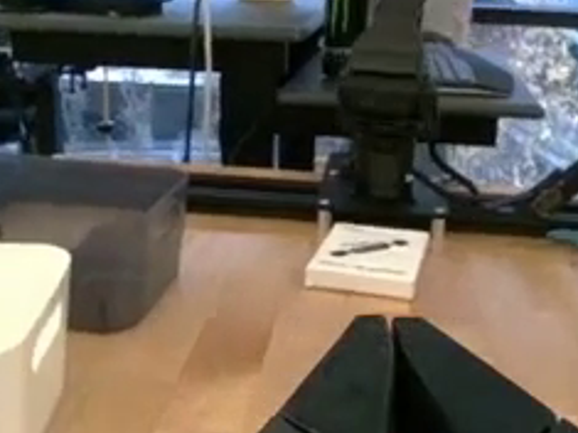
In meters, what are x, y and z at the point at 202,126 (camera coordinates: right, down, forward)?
(-0.123, -0.128, 1.141)

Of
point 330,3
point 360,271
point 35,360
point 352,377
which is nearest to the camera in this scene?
point 352,377

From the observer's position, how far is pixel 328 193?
77.0 cm

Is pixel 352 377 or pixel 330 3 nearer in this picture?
pixel 352 377

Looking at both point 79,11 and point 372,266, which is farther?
point 79,11

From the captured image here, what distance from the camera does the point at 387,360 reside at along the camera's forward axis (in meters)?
0.090

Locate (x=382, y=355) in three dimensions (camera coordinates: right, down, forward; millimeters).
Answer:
(11, 16, 91)

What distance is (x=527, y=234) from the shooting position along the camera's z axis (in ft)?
2.454

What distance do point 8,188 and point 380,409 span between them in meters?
0.645

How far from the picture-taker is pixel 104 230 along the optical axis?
20.11 inches

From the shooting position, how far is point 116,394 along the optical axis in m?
0.462

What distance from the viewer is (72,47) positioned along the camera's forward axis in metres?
1.102

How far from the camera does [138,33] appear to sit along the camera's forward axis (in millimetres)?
1078

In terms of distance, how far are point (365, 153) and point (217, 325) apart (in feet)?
0.893

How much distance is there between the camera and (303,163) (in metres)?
1.107

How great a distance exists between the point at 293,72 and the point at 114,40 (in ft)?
0.820

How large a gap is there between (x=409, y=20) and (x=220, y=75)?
0.414 meters

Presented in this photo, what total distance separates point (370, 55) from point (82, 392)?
0.406 metres

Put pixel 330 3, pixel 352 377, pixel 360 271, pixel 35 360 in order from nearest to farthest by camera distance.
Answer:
pixel 352 377, pixel 35 360, pixel 360 271, pixel 330 3

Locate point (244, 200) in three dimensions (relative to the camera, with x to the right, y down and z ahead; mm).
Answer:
(-43, -15, 776)

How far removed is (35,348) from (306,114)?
72.6cm

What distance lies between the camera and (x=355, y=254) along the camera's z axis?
0.647 meters
